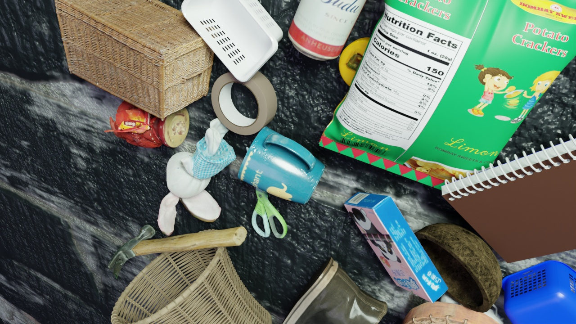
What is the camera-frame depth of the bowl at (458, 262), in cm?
52.3
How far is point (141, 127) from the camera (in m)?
0.61
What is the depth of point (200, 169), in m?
0.62
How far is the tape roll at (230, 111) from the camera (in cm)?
59.6
